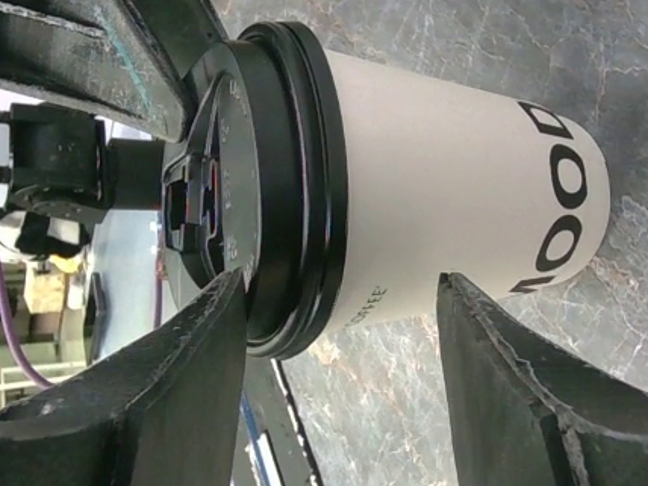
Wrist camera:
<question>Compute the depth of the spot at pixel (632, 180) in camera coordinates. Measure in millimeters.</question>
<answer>About 196mm.</answer>
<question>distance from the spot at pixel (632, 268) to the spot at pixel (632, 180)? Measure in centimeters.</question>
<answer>About 2.7cm.</answer>
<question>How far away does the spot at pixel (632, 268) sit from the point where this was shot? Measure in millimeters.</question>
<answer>About 197mm.</answer>
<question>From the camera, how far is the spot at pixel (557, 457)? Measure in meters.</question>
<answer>About 0.065m.</answer>
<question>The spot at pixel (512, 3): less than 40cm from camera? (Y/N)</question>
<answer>Y.</answer>
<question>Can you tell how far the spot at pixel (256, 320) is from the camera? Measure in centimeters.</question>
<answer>About 14.7cm.</answer>
